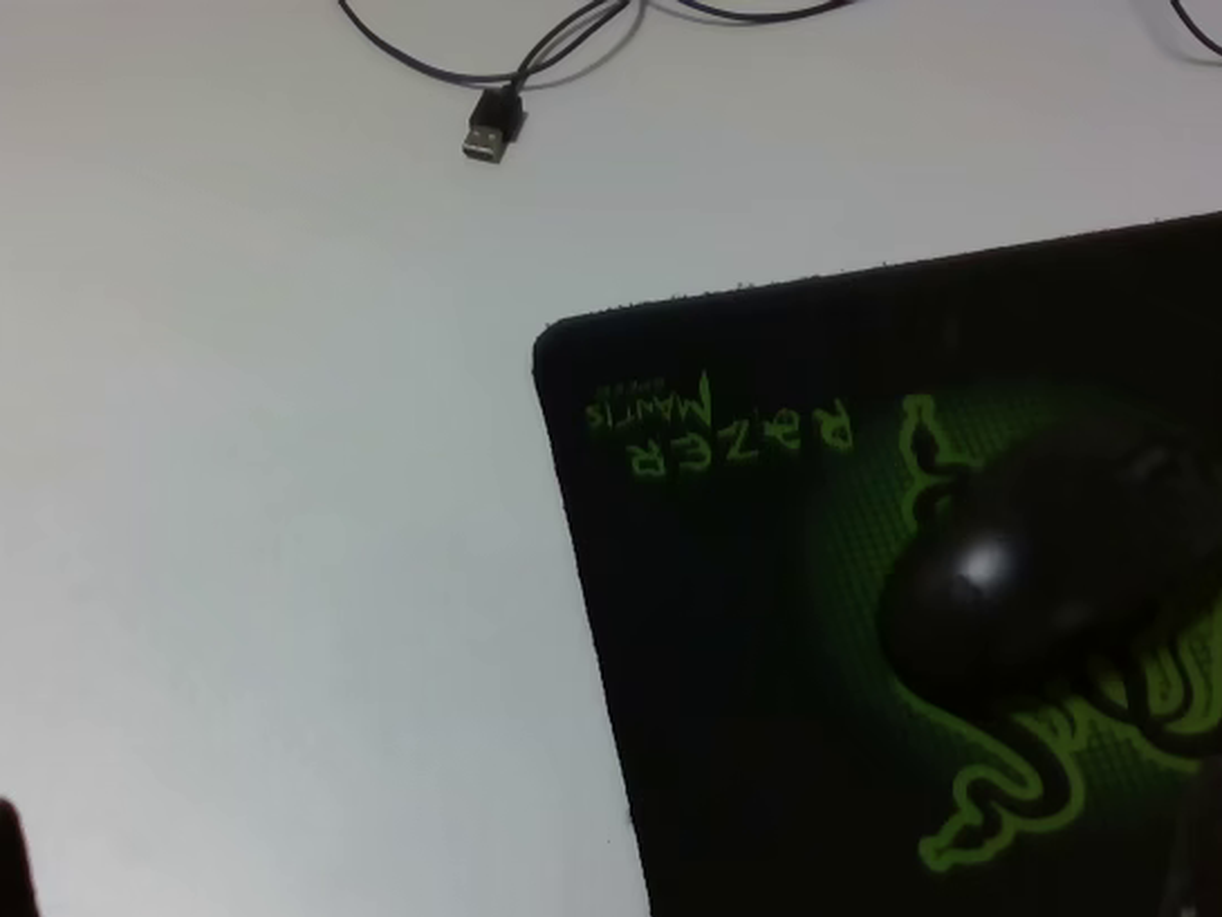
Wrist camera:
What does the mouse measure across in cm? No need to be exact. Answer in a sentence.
The mouse has a width of 6 centimeters.

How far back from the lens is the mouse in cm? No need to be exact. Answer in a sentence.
Measured from the camera, the mouse is 36 centimeters away.

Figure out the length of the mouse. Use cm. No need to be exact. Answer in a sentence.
The maximum extent of the mouse is roughly 11 centimeters.

